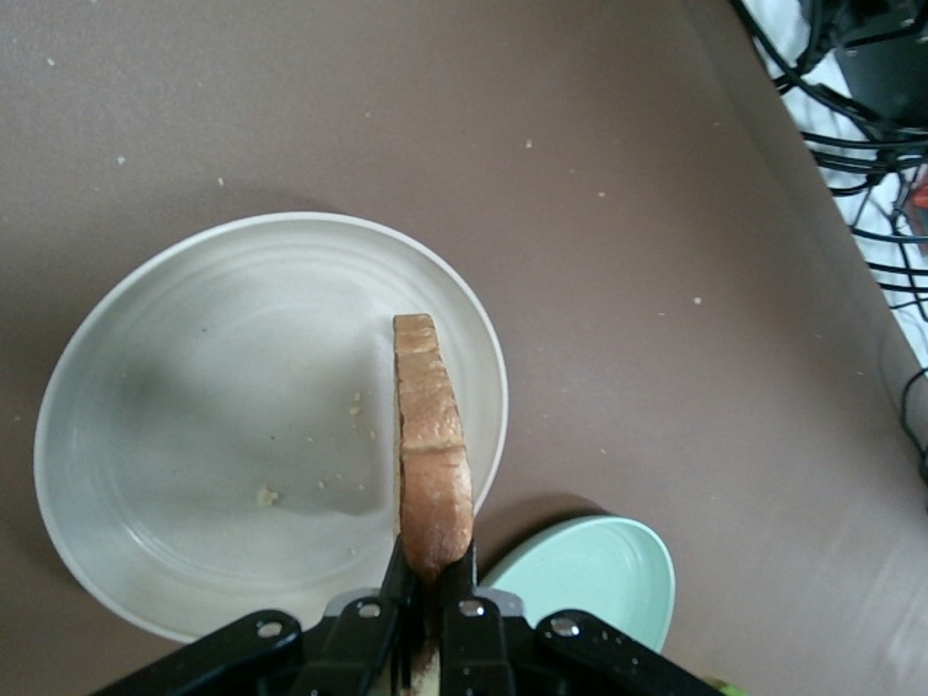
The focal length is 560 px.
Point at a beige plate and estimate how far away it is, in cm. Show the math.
Location: (219, 437)
Edges: (68, 568), (457, 275)
Size in the image = √((457 - 68)² + (568 - 275)²) = 487 px
Physical size ≈ 19.5 cm
Depth = focal length · physical size / size in the image = 560 · 19.5 / 487 = 22.4 cm
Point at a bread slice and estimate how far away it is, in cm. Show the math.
Location: (431, 464)
Edges: (399, 450), (466, 448)
Size in the image = √((466 - 399)² + (450 - 448)²) = 67 px
Physical size ≈ 1.7 cm
Depth = focal length · physical size / size in the image = 560 · 1.7 / 67 = 14.2 cm
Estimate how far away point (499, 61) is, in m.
0.279
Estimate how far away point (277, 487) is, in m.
0.265
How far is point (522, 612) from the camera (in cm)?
12.6
